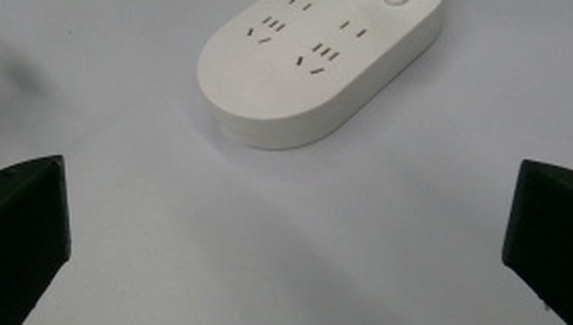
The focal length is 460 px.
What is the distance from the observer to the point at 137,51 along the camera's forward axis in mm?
339

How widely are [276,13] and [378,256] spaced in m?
0.16

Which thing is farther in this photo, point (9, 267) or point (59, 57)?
point (59, 57)

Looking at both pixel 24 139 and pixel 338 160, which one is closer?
pixel 338 160

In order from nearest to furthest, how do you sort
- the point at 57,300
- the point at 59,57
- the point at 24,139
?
the point at 57,300, the point at 24,139, the point at 59,57

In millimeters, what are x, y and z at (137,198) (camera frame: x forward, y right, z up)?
(264, -88, -21)

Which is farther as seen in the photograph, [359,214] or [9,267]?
[359,214]

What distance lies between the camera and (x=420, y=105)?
0.892ft

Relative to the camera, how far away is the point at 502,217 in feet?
0.75

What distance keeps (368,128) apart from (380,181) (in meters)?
0.04

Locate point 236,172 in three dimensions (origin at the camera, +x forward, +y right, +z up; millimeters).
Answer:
(263, -30, -6)

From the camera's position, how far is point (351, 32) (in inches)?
10.66

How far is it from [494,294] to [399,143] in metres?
0.09

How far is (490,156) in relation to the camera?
248mm

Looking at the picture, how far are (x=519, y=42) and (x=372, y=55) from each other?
0.10m

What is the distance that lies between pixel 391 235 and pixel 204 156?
0.380 ft

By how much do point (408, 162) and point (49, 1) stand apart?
35.4 cm

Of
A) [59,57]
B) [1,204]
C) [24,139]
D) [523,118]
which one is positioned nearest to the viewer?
[1,204]

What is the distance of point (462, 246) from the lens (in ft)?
0.73

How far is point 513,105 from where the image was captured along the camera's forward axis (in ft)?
0.86

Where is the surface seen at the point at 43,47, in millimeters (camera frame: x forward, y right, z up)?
(359, -205, 97)

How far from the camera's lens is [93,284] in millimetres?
237

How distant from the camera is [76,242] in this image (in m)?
0.25
